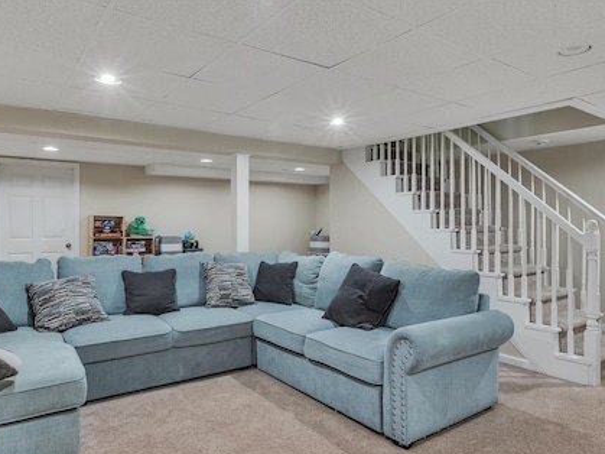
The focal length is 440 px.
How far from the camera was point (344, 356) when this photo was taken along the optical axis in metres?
2.72

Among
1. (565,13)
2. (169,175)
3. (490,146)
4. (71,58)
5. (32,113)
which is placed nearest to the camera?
(565,13)

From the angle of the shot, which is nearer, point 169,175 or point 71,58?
point 71,58

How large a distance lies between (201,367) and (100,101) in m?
2.23

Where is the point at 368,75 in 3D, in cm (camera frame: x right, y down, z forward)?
(43, -98, 285)

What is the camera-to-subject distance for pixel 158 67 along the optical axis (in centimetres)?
265

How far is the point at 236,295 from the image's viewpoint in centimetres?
392

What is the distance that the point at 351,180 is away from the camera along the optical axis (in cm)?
562

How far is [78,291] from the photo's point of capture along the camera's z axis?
3213 millimetres

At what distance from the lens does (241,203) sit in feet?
16.1

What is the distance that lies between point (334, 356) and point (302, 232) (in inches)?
241

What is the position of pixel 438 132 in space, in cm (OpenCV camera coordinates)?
(140, -98, 459)

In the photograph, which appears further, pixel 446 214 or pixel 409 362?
pixel 446 214

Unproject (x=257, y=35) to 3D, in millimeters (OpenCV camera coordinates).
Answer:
(-233, -981, 2217)

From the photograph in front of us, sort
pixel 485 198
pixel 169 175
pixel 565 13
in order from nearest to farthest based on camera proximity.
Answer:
1. pixel 565 13
2. pixel 485 198
3. pixel 169 175

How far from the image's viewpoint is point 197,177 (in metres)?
7.03

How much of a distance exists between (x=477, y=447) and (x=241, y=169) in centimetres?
351

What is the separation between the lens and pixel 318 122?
161 inches

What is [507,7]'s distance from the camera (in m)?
1.98

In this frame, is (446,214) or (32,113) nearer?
(32,113)

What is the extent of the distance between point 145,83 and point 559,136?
13.9 ft

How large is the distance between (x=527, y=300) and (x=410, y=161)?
2.35 metres

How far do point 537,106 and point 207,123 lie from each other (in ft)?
9.39
